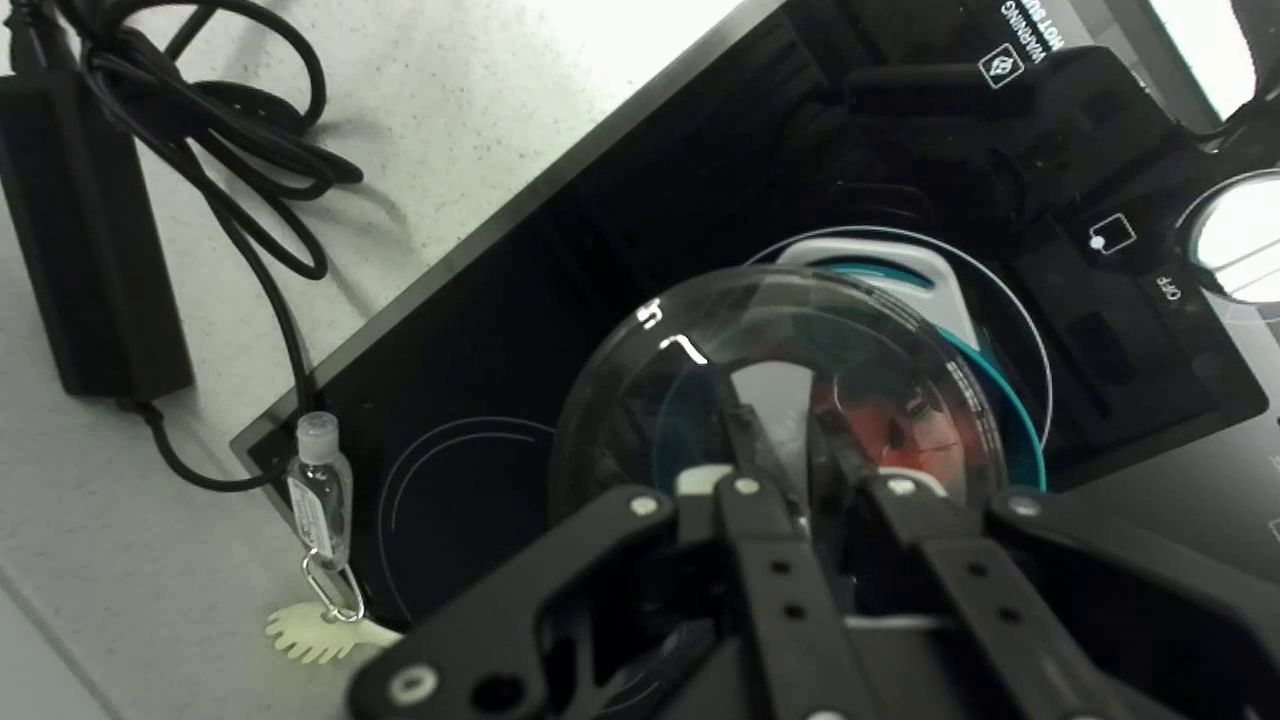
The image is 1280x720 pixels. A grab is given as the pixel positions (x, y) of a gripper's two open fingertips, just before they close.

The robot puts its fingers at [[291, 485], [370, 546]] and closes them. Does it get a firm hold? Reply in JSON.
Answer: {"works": true}

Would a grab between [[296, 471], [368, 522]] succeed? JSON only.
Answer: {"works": true}

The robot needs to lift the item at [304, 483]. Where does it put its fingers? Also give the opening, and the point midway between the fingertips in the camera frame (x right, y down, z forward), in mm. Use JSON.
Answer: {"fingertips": [[283, 446], [378, 471]], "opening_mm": 62, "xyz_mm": [-169, 53, 395]}

